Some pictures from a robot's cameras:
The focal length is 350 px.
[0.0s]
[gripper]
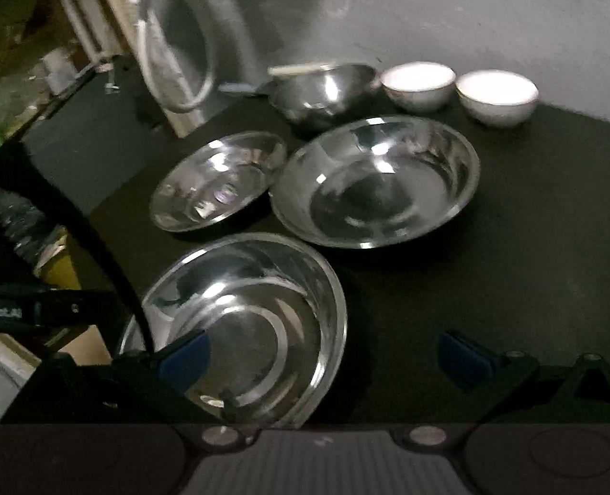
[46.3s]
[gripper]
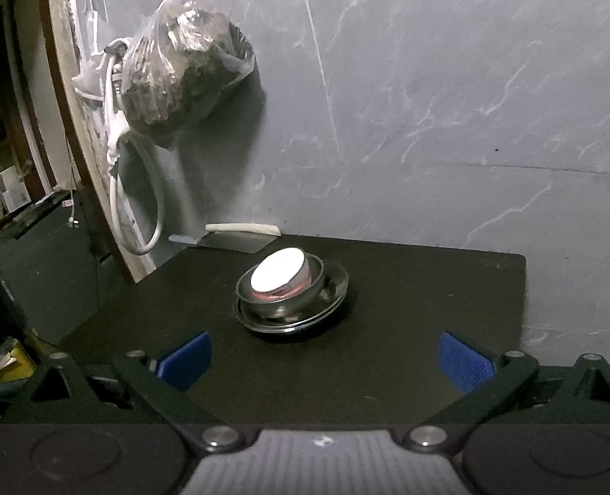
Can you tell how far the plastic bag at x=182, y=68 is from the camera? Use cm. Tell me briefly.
52.3cm or so.
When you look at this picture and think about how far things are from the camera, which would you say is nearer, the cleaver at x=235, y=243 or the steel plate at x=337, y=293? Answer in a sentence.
The nearer one is the steel plate.
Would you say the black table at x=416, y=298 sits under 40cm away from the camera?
no
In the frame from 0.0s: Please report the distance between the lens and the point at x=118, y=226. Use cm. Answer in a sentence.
It's about 40.6cm away.
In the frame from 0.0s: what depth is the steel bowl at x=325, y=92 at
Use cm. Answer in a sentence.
I'd say 41.9cm.
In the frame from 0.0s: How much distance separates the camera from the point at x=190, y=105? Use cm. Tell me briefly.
Depth: 67.8cm.
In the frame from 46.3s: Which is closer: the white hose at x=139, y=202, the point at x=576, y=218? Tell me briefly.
Closer: the point at x=576, y=218
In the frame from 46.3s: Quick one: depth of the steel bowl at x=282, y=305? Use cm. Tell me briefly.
Roughly 46.4cm.
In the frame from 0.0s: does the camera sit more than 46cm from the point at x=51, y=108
yes
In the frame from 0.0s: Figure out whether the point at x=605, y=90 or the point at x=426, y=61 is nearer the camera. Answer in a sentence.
The closer one is the point at x=605, y=90.
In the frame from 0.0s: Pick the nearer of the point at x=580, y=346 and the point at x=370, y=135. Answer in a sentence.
It looks like the point at x=580, y=346 is nearer.
